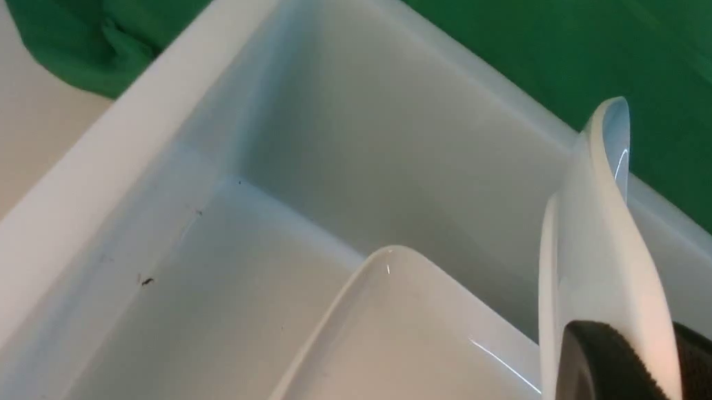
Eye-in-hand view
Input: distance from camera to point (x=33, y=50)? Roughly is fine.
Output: Depth: 388 mm.
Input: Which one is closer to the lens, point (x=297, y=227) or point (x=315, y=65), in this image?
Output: point (x=315, y=65)
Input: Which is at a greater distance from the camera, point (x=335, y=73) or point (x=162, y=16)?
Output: Point (x=162, y=16) is further away.
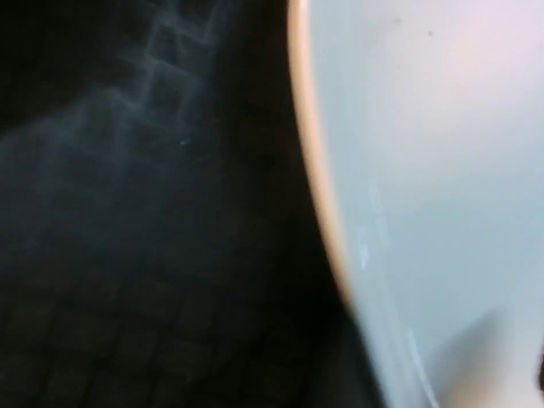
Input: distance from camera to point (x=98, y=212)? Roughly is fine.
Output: Depth: 99 mm.
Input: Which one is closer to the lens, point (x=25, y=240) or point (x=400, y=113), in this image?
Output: point (x=25, y=240)
